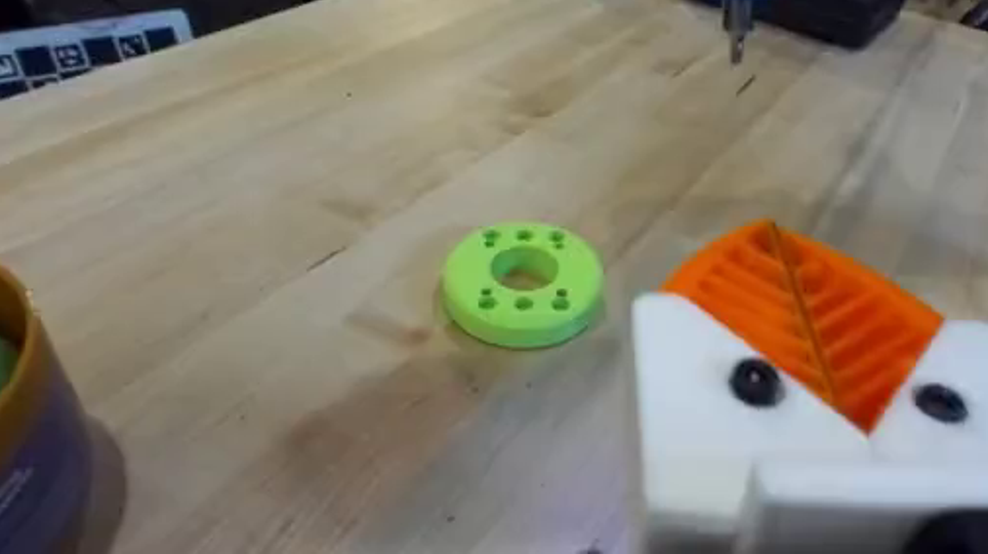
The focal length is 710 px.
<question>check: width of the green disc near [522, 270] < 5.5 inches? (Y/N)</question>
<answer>Y</answer>
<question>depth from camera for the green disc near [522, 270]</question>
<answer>Somewhere near 0.419 meters.</answer>
